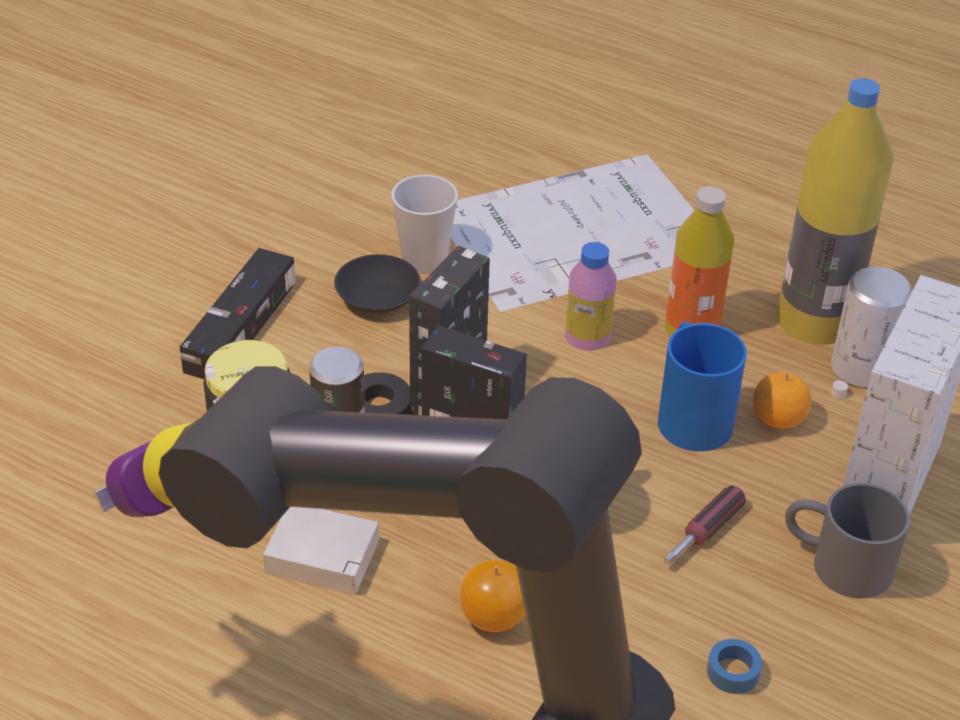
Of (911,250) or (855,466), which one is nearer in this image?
(855,466)

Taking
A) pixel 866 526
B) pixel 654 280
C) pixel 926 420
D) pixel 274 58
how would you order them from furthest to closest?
pixel 274 58 > pixel 654 280 > pixel 866 526 > pixel 926 420

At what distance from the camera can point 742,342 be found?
1.678 meters

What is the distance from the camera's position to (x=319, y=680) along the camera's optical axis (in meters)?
1.489

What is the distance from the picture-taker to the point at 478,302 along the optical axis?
169.2cm

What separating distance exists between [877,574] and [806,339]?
36.5cm

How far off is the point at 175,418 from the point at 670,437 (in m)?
0.518

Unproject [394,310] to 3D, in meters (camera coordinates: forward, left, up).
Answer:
(1.846, 0.095, 0.056)

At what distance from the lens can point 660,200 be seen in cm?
202.9

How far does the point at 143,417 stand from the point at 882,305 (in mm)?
779

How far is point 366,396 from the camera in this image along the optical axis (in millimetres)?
1749

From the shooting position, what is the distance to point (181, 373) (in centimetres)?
178.2

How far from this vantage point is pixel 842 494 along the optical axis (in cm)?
157.4

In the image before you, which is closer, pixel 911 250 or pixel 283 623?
pixel 283 623

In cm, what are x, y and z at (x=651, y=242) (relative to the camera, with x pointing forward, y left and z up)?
(196.8, -20.5, 14.1)

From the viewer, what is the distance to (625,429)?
3.683 feet

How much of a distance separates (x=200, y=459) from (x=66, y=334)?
28.95 inches
